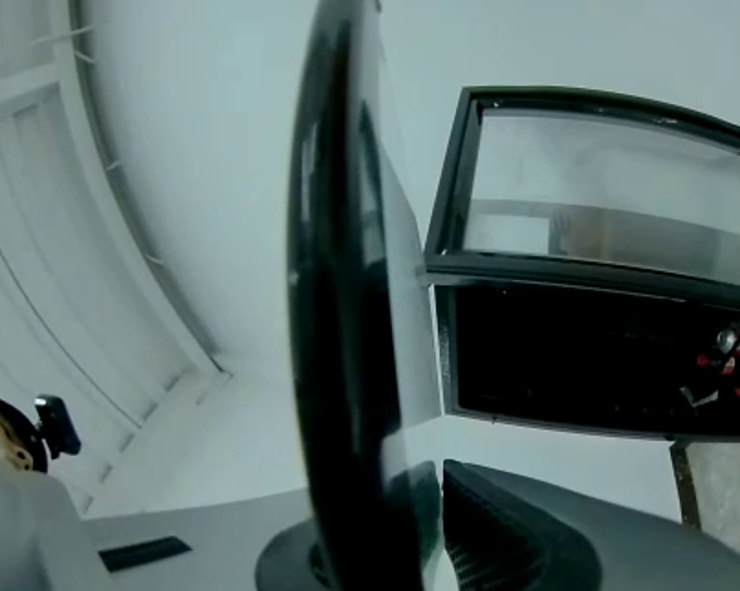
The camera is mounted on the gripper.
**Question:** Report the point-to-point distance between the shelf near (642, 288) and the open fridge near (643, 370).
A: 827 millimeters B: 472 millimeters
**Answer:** B: 472 millimeters

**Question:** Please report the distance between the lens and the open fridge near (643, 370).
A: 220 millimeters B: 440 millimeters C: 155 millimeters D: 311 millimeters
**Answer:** B: 440 millimeters

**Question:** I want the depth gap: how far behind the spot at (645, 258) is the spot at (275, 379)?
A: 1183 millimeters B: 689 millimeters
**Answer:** A: 1183 millimeters

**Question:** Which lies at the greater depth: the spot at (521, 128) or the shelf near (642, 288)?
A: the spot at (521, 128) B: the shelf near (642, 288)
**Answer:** A: the spot at (521, 128)

